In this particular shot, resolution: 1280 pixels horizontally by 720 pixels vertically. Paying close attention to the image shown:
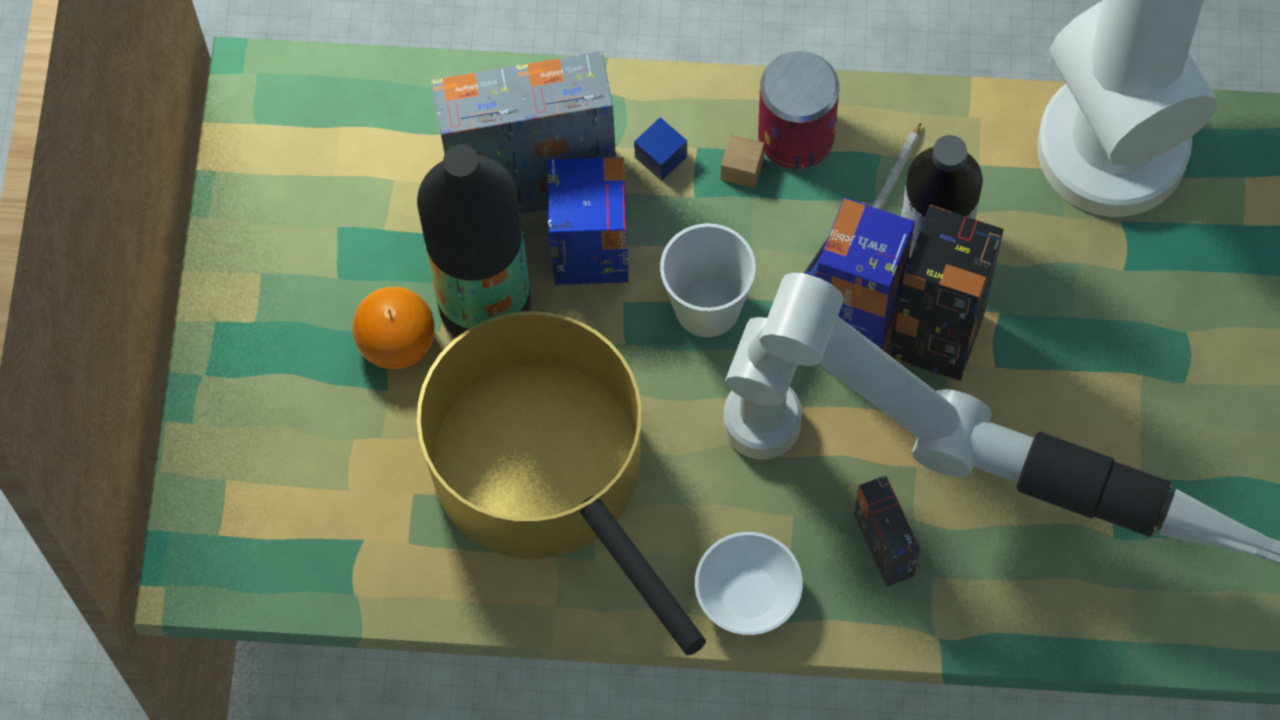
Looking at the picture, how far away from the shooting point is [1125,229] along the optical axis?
2.86 m

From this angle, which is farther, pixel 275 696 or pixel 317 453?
pixel 275 696

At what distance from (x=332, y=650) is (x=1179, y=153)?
112.6cm

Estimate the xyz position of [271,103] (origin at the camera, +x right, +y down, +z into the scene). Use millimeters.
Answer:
(-358, -249, 2927)

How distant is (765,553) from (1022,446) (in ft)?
0.85

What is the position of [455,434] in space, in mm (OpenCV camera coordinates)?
(-171, 69, 2791)

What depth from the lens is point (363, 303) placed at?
278.4cm

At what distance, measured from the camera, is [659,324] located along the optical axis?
2.83 metres

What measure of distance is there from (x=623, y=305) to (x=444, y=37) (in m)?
0.91

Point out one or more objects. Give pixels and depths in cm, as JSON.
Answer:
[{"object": "bowl", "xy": [748, 583], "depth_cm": 273.3}, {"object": "box", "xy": [588, 220], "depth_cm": 274.1}]

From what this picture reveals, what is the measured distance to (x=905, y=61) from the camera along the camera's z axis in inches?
142.84

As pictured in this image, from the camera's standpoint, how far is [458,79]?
2.71m

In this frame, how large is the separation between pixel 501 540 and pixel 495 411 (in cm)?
14.7

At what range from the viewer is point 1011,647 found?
106.69 inches

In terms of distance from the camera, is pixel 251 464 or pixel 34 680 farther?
pixel 34 680

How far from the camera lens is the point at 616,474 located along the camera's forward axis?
9.101 feet

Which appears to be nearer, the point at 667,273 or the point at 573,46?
the point at 667,273

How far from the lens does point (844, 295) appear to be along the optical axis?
266.4cm
